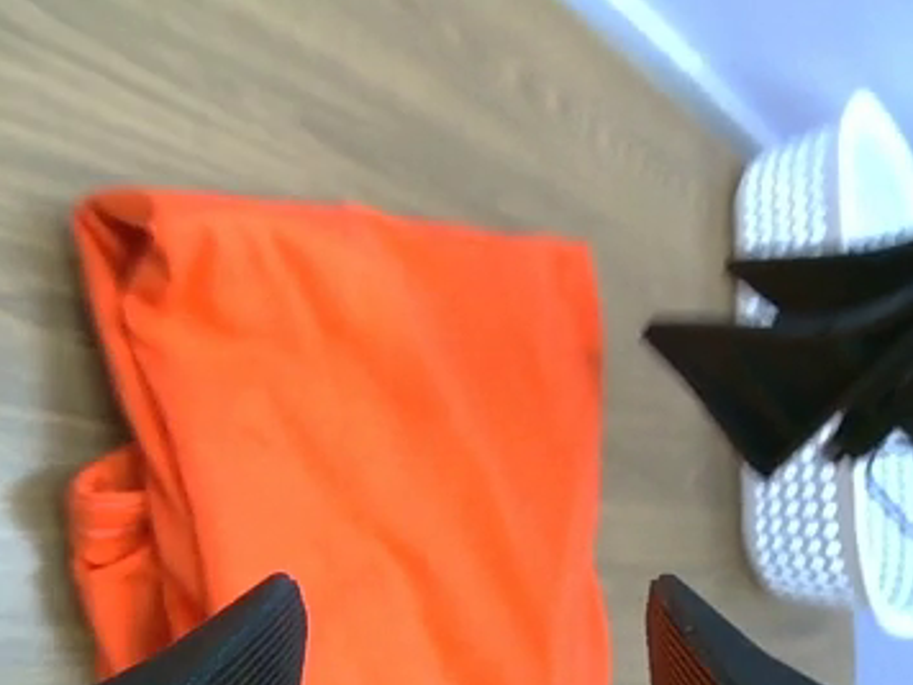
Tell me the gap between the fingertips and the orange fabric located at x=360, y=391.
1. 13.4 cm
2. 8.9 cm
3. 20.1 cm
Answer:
3
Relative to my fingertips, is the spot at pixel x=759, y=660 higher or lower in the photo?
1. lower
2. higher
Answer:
1
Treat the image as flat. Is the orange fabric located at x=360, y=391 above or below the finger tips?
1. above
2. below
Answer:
1
